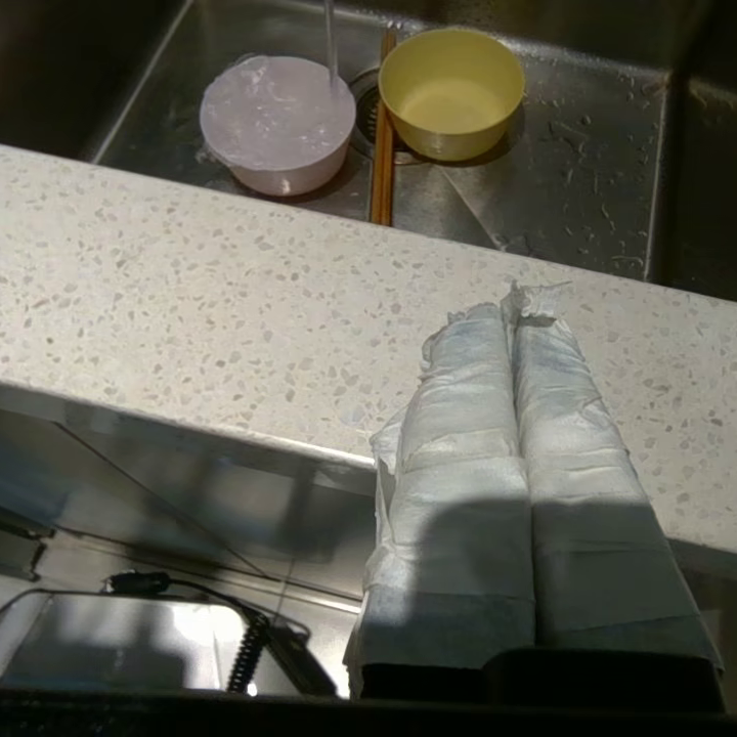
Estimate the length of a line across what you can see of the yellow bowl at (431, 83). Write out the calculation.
True span ~ 12.0 cm
Edges: (385, 59), (507, 123)
Span in the image = sqrt((507 - 385)**2 + (123 - 59)**2) = 138 px
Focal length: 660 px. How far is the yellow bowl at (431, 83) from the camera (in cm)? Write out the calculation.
Distance = focal length * true span / span in the image = 660 * 12.0 / 138 = 57.4 cm
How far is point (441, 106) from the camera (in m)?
0.58
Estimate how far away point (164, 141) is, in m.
0.58
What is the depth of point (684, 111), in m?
0.60
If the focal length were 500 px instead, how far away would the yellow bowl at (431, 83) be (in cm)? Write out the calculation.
Distance = focal length * true span / span in the image = 500 * 12.0 / 138 = 43.5 cm
